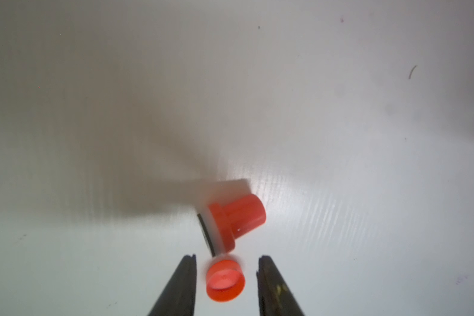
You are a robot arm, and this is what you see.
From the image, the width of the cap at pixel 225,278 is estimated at 1.0 in.
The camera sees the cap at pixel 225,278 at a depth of 5.3 in.
